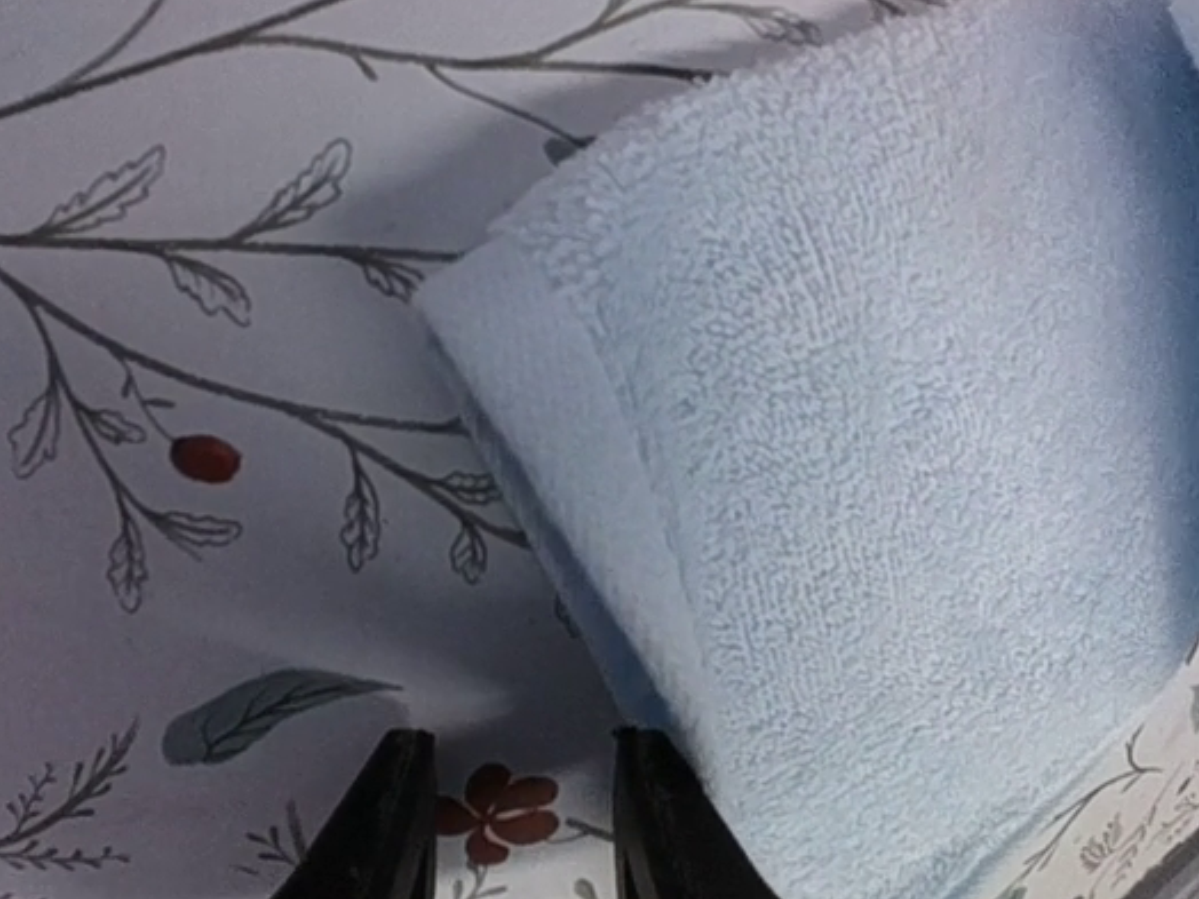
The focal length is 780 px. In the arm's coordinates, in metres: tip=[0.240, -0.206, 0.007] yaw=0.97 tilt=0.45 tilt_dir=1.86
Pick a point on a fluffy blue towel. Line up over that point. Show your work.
Fluffy blue towel: pixel (859, 374)
Going straight down, the gripper lands at: (515, 744)
Offset right in the image ≈ 0.048 m
Offset up in the image ≈ 0.051 m
Image right, in the arm's axes = (cos(yaw), sin(yaw)) = (cos(0.97), sin(0.97)) = (0.565, 0.825)
Image up, in the arm's axes = (-sin(yaw), cos(yaw)) = (-0.825, 0.565)
Move = offset right × image right + offset up × image up = 0.048 × (0.565, 0.825) + 0.051 × (-0.825, 0.565) = (-0.015, 0.068) m
New position = tip + move = (0.240, -0.206) + (-0.015, 0.068) = (0.225, -0.138) m
Distance to move = √((-0.015)² + 0.068²) = 0.070 m
Already lined up (within 0.02 m)? 0.070 ≥ 0.02, so no
